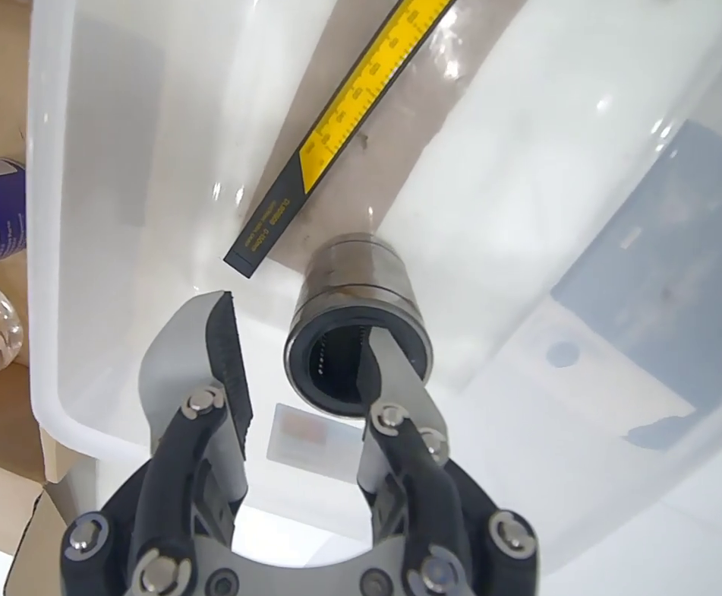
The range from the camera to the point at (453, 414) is 23 cm.
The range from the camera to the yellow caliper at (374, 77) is 14 cm.
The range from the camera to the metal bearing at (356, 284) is 13 cm.
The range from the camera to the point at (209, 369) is 10 cm.
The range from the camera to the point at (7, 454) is 16 cm.
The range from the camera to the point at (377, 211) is 17 cm.
